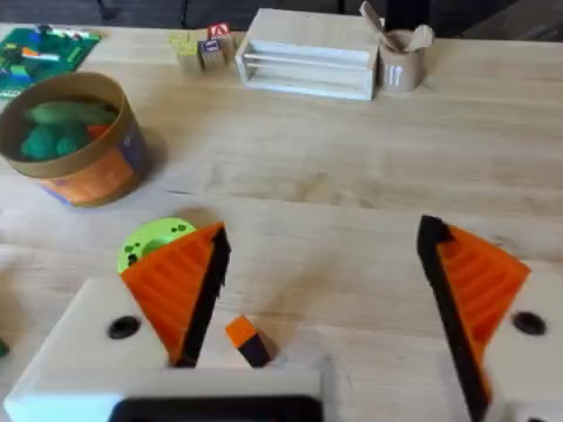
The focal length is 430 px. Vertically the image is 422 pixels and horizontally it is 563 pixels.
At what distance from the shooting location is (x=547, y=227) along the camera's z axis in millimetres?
459

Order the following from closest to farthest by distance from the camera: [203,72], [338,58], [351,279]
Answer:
1. [351,279]
2. [338,58]
3. [203,72]

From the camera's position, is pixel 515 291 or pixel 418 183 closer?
pixel 515 291

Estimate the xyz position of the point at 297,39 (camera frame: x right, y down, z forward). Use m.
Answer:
(0.023, -0.244, 0.604)

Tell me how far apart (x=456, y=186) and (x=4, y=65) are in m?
0.71

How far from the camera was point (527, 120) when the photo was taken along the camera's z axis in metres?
0.54

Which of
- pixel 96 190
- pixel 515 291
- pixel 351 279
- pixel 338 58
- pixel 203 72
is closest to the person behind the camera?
pixel 515 291

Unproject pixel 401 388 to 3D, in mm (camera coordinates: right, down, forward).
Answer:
(112, 166, 395)

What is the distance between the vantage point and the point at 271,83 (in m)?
0.63

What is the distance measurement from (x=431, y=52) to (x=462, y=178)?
0.795 feet

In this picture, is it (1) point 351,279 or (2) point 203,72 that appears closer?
(1) point 351,279

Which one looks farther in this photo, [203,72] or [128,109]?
[203,72]

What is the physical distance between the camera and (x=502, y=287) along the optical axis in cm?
12.9

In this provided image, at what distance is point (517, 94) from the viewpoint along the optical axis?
0.57 meters

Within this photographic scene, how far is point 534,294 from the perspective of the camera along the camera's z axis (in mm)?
123

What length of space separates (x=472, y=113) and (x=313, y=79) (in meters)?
0.23

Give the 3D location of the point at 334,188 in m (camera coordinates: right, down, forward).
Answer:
(0.066, -0.028, 0.523)

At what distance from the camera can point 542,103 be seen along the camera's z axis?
0.56 m

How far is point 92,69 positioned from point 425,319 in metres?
0.62

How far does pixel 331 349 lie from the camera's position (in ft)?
1.39

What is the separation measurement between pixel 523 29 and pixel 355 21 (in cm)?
135.5

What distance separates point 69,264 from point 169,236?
0.12 meters

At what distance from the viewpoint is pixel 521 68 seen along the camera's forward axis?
597 mm
